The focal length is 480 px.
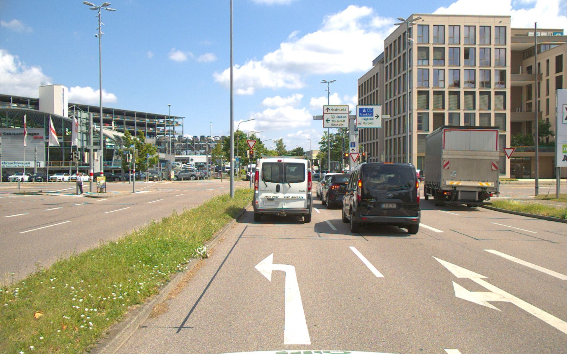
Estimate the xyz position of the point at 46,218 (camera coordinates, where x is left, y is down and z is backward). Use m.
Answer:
(8.72, 1.52, -17.21)

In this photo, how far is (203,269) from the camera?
7613mm

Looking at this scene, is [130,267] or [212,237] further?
[212,237]

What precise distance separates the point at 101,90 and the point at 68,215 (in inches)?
875

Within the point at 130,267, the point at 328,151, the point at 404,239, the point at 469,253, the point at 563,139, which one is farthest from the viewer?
the point at 328,151

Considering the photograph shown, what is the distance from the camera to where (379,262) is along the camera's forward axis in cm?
845

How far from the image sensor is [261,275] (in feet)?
23.7

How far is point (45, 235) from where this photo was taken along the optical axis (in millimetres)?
12282

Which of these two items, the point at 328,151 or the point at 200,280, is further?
the point at 328,151

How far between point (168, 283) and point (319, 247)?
15.0 feet

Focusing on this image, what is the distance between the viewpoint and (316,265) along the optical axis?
8.14m

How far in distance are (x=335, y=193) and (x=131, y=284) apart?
16.1 m

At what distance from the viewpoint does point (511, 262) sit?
28.7 feet

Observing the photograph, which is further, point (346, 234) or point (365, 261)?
point (346, 234)

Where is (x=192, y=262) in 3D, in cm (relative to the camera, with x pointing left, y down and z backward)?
(151, 134, -757)

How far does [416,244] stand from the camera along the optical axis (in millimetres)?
10848

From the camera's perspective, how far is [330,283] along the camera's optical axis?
6.75m

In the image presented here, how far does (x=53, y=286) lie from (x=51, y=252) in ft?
13.0

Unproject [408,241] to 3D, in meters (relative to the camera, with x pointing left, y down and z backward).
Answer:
(-2.87, 1.52, -11.35)

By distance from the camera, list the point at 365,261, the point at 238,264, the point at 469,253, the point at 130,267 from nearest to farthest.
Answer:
the point at 130,267 < the point at 238,264 < the point at 365,261 < the point at 469,253

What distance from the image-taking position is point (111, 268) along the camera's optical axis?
6.60 meters

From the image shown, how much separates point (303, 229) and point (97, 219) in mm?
7795

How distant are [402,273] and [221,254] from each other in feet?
11.2
